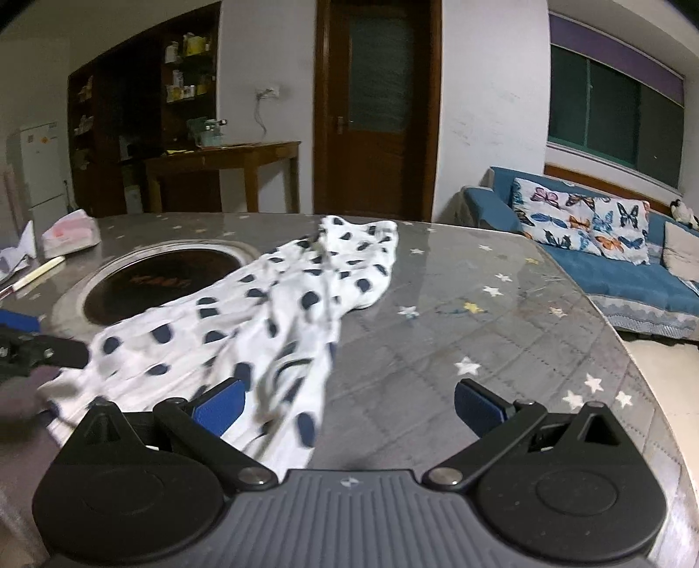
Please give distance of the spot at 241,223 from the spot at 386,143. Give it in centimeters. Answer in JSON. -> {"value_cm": 197.8}
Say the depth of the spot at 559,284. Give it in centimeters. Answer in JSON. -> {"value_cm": 40.9}
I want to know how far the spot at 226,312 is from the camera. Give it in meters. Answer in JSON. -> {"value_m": 0.289}
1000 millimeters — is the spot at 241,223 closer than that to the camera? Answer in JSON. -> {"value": true}
